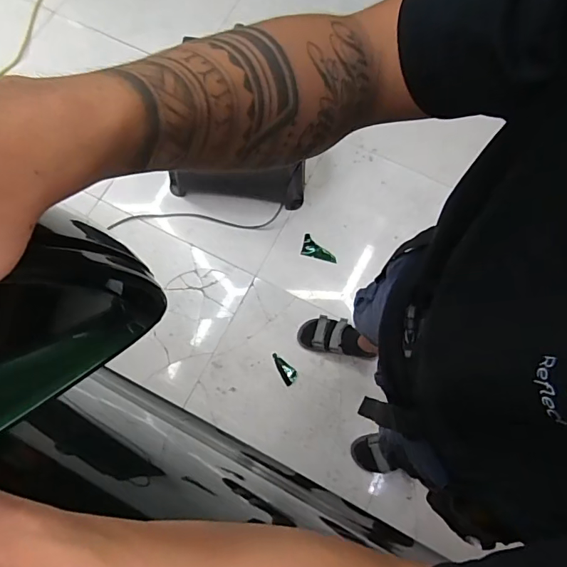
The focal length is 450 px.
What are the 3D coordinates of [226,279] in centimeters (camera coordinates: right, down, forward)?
(-18.4, -1.3, 145.3)

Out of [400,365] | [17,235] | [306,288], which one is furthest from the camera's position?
[306,288]

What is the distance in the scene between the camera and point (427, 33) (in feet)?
0.803

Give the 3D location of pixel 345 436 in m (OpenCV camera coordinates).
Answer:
(0.181, 0.444, 1.300)

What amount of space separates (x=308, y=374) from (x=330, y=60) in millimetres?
1197

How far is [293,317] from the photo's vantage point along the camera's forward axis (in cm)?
139.2

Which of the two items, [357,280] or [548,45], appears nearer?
[548,45]

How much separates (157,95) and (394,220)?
1417 millimetres

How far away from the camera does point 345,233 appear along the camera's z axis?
58.90 inches

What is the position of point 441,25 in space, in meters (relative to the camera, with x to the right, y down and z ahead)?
(0.085, -0.139, 0.241)

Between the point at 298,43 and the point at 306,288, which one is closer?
the point at 298,43

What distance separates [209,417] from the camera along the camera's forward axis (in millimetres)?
1321

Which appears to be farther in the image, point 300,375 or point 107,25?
point 107,25

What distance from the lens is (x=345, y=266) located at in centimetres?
151.3

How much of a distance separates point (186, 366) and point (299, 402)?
1.180 ft

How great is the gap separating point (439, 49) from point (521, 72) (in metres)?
0.044

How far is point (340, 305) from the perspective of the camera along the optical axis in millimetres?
1485

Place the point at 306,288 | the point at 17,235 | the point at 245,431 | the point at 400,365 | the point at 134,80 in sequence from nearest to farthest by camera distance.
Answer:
the point at 17,235, the point at 134,80, the point at 400,365, the point at 245,431, the point at 306,288

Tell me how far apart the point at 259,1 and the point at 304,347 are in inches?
52.62

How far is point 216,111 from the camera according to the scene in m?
0.185

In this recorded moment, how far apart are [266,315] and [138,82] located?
124.5cm

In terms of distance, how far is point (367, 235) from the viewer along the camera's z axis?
1.505 meters

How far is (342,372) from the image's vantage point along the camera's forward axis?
136.3cm
